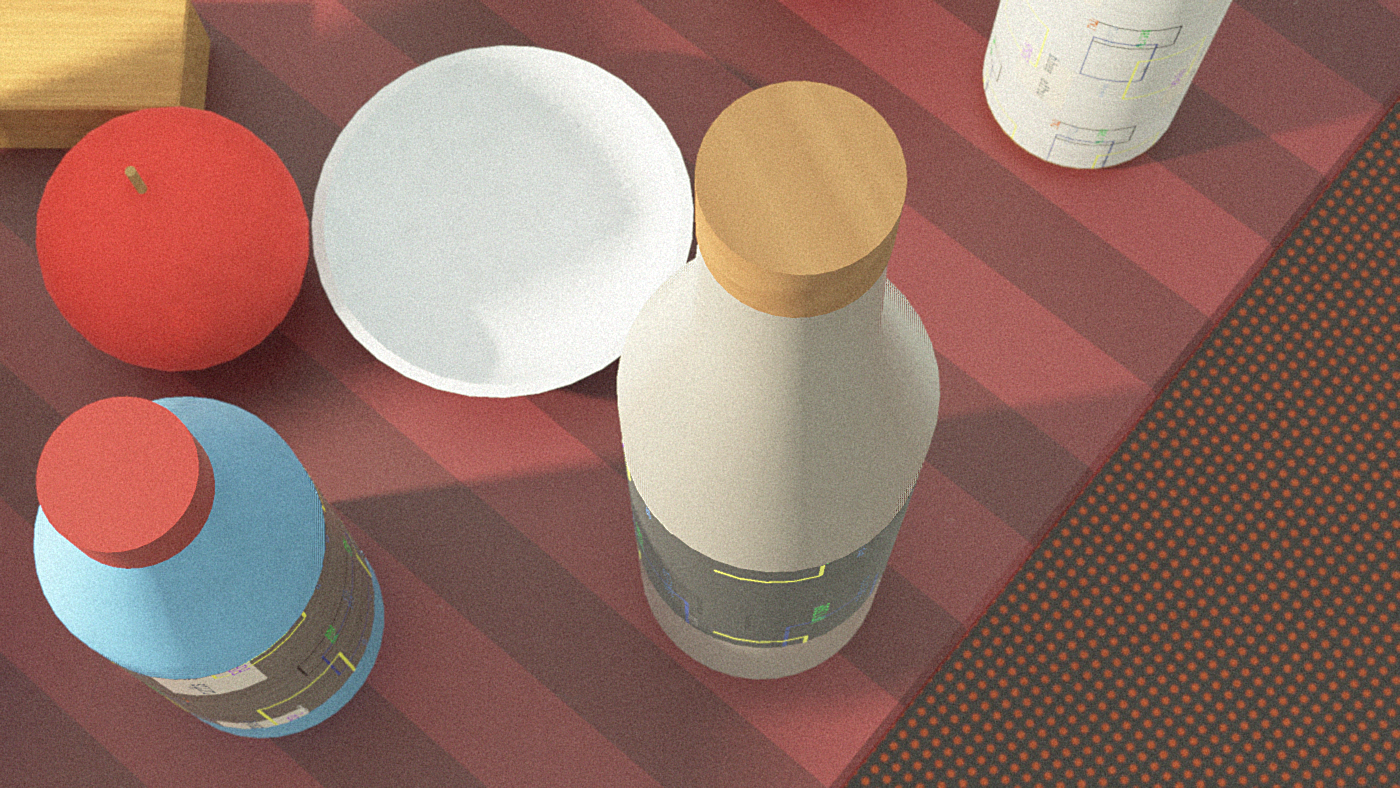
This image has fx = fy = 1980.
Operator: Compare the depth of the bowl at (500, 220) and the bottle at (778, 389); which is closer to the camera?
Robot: Pretty sure it's the bottle.
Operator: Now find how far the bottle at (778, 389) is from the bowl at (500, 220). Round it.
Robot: They're about 22cm apart.
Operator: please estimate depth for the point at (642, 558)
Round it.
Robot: I'd say 45cm.
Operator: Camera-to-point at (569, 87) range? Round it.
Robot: That's 52cm.
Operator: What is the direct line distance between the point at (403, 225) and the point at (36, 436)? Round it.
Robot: Best guess: 11cm.
